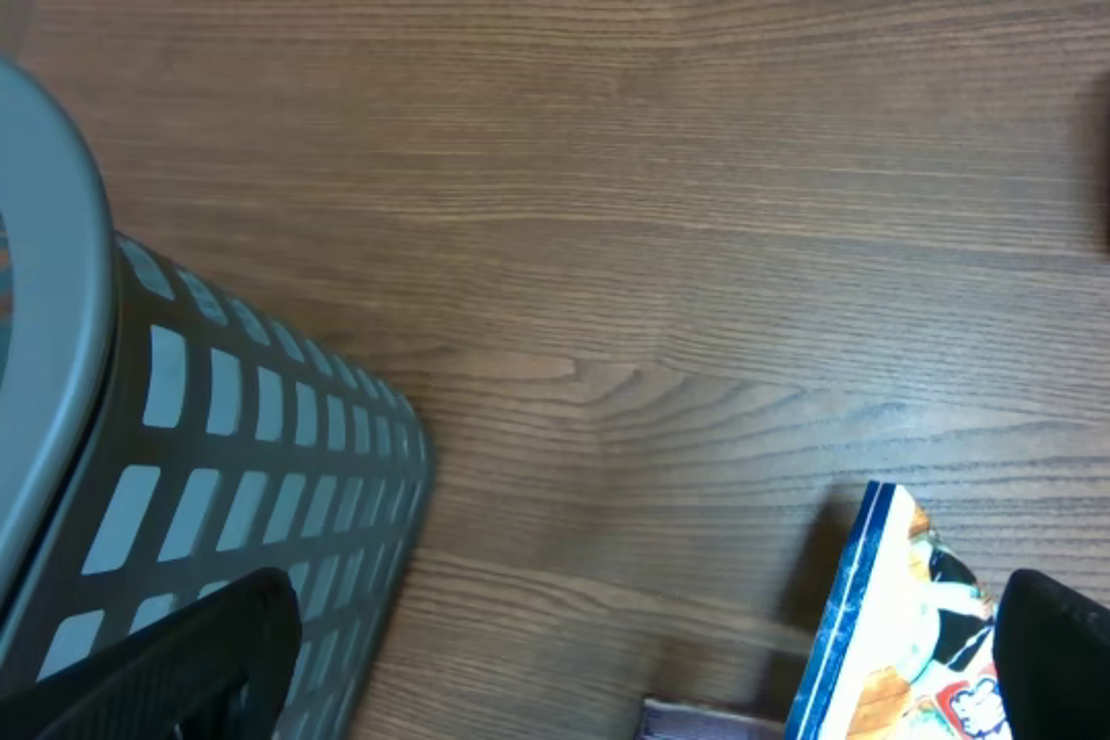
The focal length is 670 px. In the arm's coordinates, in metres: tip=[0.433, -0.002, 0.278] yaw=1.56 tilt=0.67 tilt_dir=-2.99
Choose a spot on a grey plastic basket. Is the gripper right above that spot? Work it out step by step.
Grey plastic basket: pixel (202, 455)
Spot straight below the gripper: (696, 537)
Gap right in the picture: about -0.129 m
Gap up in the picture: about 0.027 m
Picture right, in the arm's axes = (cos(yaw), sin(yaw)) = (cos(1.56), sin(1.56)) = (0.011, 1.000)
Picture up, in the arm's axes = (-sin(yaw), cos(yaw)) = (-1.000, 0.011)
Move = gap right * picture right + gap up * picture up = -0.129 * (0.011, 1.000) + 0.027 * (-1.000, 0.011) = (-0.028, -0.129) m
New position = tip + move = (0.433, -0.002) + (-0.028, -0.129) = (0.405, -0.131) m
Length of the move = sqrt((-0.028)^2 + (-0.129)^2) = 0.132 m
Lined up (within 0.02 m)? 0.132 >= 0.02, so no
